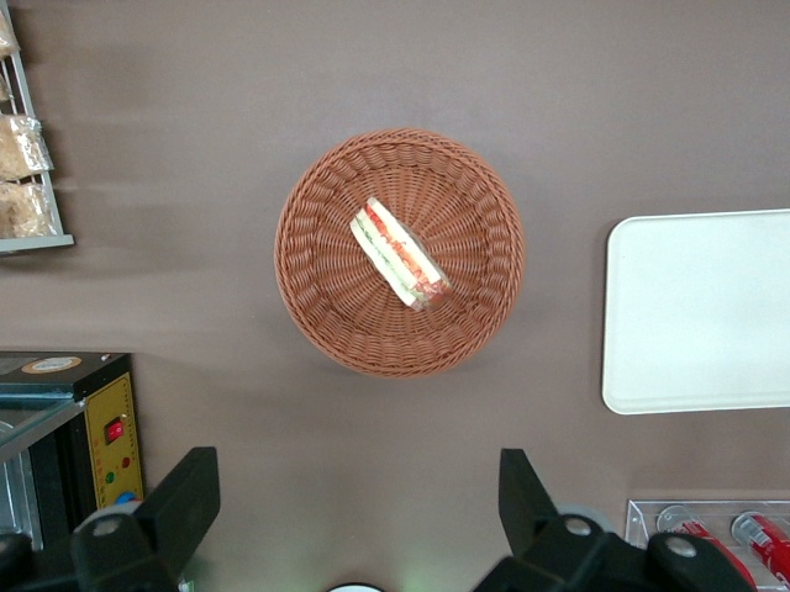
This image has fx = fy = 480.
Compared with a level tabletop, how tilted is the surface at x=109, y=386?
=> 87 deg.
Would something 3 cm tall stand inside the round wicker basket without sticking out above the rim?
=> Yep.
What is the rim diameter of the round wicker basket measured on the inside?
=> 27 cm.
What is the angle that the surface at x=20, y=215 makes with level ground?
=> 16 deg.
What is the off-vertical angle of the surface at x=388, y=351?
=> 41 deg.
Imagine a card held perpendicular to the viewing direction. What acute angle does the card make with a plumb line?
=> 79 deg.
